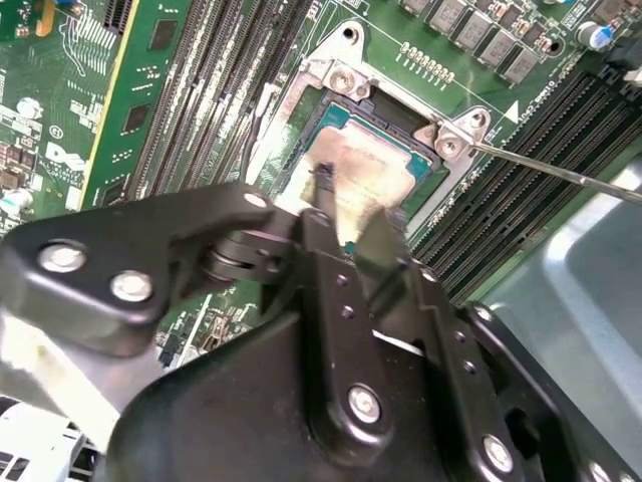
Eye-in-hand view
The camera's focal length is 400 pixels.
### The thin locking lever at column 563, row 173 and the pale silver-beige cpu at column 375, row 161: distance?
(A) 20 mm
(B) 110 mm
(C) 62 mm
(D) 35 mm
(C) 62 mm

### What is the true 3D distance from the surface at column 465, row 123 to the surface at column 554, row 158?
(A) 40 mm
(B) 25 mm
(A) 40 mm

### How much farther away does the surface at column 526, row 189 sit than the thin locking lever at column 563, row 173?
(A) 34 mm
(B) 21 mm
(C) 13 mm
(D) 57 mm
(D) 57 mm

### Give me the depth of the pale silver-beige cpu at column 375, row 161.
(A) 147 mm
(B) 306 mm
(A) 147 mm

### How far is the surface at column 584, row 406 located from the surface at column 526, row 189?
(A) 133 mm
(B) 51 mm
(C) 83 mm
(C) 83 mm

### Is the surface at column 584, row 406 less than 200 mm away from where the picture was taken?
(A) No
(B) Yes
(B) Yes

### Find the distance between the surface at column 465, row 123 and the camera.
(A) 77 mm
(B) 147 mm
(B) 147 mm

### How far is the surface at column 562, row 241 from where the picture was taken?
(A) 316 mm
(B) 585 mm
(C) 171 mm
(C) 171 mm

